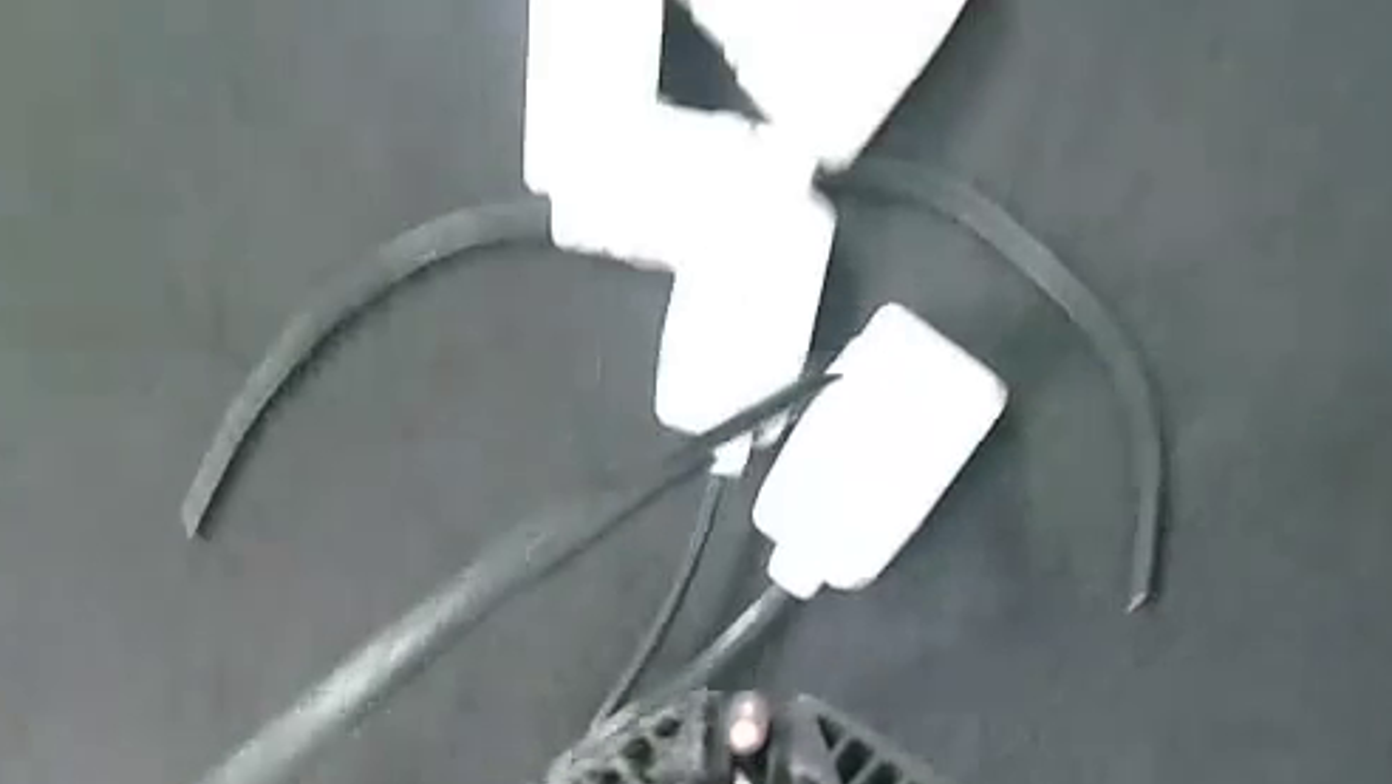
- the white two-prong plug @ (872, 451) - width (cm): 3.3
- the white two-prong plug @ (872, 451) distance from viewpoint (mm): 254
